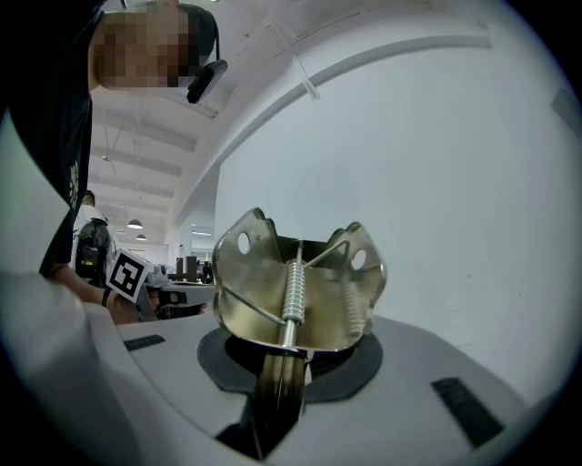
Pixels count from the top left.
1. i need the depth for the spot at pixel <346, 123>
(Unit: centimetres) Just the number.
43.5
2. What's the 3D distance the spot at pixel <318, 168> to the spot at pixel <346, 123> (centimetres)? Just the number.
22.5
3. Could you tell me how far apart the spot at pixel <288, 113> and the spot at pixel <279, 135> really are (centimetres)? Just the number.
16.3
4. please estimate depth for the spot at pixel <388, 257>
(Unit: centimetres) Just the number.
32.5
